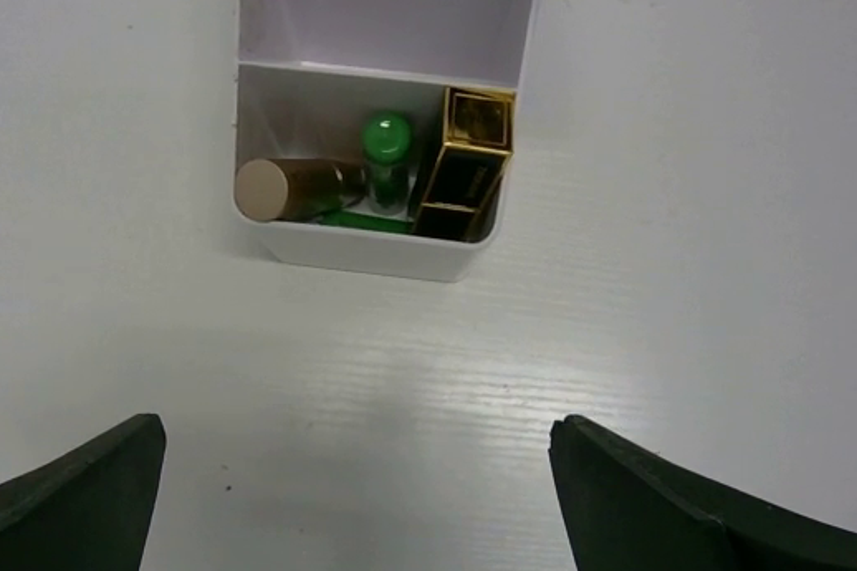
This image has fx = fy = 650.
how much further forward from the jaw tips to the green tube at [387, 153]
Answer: 11.4 centimeters
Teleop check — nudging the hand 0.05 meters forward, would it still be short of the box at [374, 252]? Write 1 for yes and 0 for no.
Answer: 1
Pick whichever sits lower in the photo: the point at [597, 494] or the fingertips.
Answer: the point at [597, 494]
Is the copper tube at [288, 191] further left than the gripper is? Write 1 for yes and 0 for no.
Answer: 1
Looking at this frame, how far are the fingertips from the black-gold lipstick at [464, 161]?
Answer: 10.2 centimeters
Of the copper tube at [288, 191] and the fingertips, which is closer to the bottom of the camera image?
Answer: the fingertips
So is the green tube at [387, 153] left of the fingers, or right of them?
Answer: right
